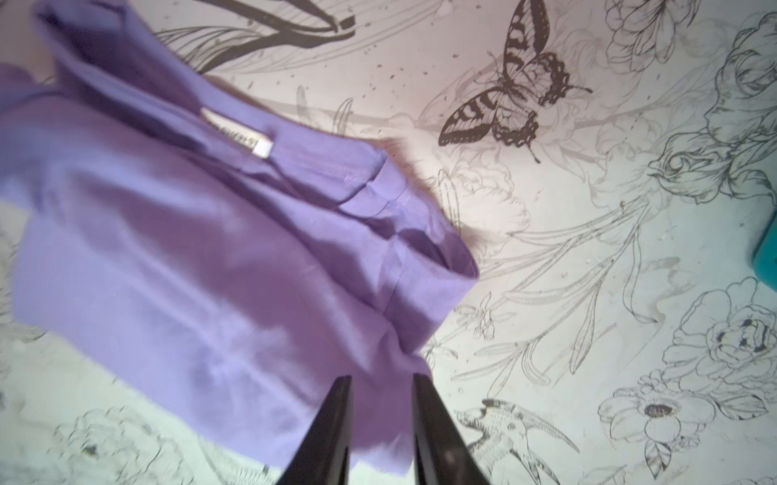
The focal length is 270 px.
In the gripper frame, the vertical correction needed to align with the cloth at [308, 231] is 9 mm up.
To be level with the cloth, the gripper must still advance 103 mm.
The cloth lies to the gripper's left.
